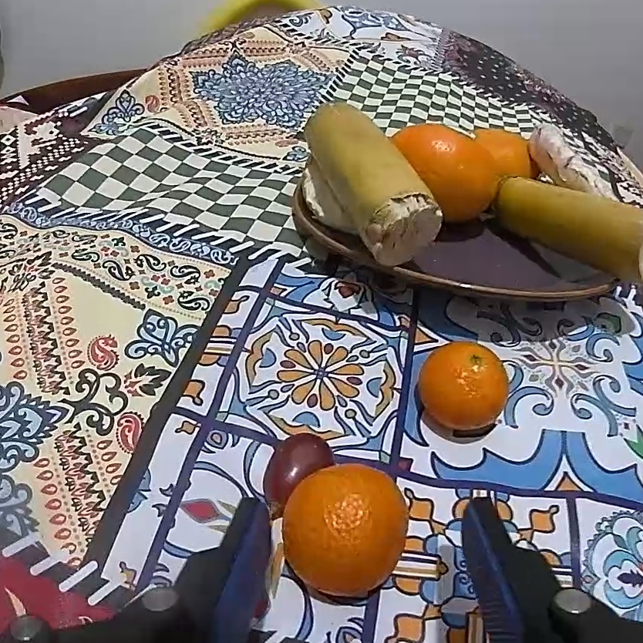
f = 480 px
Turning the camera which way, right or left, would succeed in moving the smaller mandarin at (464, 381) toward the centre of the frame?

right

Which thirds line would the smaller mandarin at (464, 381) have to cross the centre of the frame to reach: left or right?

left

